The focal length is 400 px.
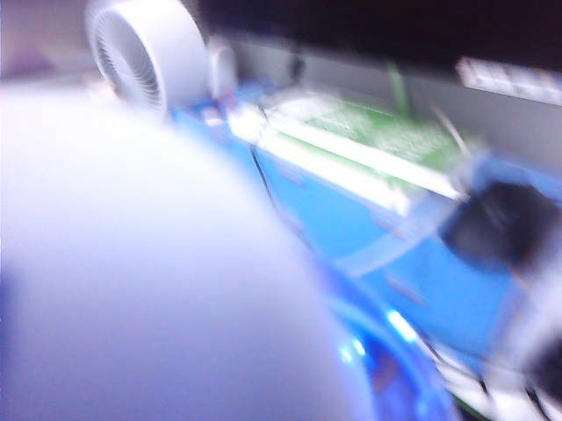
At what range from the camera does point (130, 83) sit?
0.754 m

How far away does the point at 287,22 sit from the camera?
19.99 inches

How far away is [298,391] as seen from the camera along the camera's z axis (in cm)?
18.6

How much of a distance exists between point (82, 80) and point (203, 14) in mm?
387

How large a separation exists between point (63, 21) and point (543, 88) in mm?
843

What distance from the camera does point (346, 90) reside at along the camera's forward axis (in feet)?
1.886

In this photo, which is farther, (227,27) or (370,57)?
(227,27)

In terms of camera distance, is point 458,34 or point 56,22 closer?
point 458,34

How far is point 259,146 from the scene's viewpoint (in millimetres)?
467

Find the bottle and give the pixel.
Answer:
(132, 264)

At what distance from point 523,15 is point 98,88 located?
2.363 ft

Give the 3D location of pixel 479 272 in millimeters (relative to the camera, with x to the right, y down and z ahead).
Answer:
(150, 49, 312)

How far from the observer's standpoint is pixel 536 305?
0.317 meters

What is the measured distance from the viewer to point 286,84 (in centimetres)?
63.4

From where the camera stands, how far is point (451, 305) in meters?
0.345

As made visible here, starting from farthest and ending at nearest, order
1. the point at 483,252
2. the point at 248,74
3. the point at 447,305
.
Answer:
the point at 248,74, the point at 447,305, the point at 483,252

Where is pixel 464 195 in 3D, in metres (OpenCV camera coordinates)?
(0.153, -0.012, 0.342)

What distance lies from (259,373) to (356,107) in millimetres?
422
